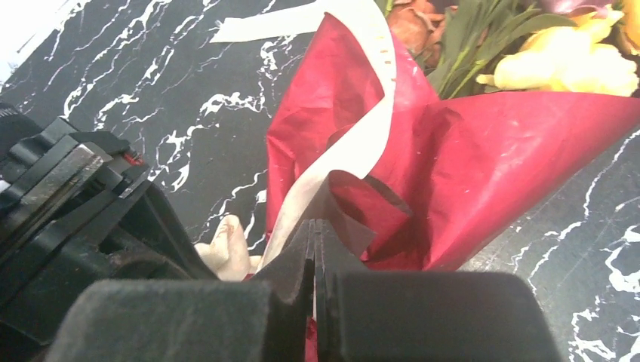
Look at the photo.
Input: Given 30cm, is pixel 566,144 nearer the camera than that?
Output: Yes
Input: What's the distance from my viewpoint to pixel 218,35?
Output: 32.5cm
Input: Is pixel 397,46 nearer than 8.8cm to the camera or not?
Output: No
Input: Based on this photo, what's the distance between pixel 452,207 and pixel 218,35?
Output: 28.4cm
